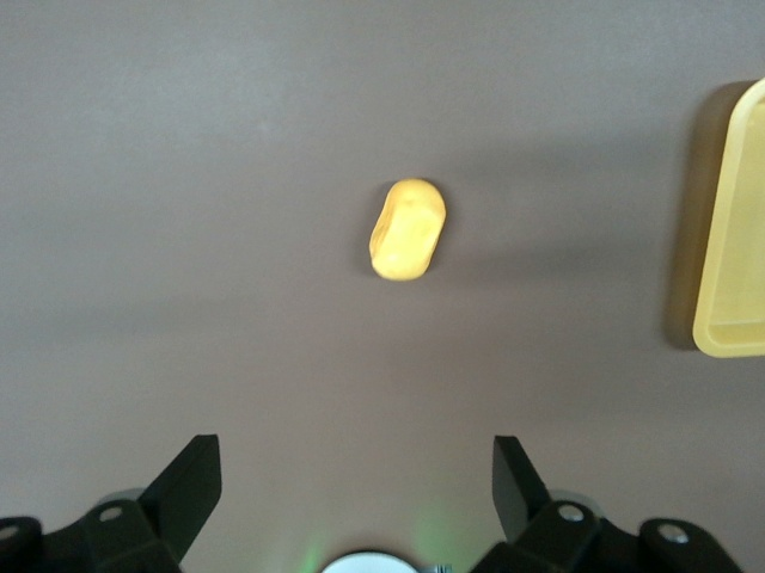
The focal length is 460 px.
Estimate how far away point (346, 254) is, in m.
0.47
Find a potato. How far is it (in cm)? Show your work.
Pixel: (407, 228)
Endpoints: (388, 279), (427, 181)
Size in pixels = √((427 - 388)² + (279 - 181)²) = 105 px
Physical size ≈ 9.6 cm
Distance from the camera = focal length × physical size / size in pixels = 460 × 9.6 / 105 = 42.1 cm
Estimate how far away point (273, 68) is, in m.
0.40
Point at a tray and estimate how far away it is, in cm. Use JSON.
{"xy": [732, 239], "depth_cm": 44.4}
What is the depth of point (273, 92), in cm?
41.1
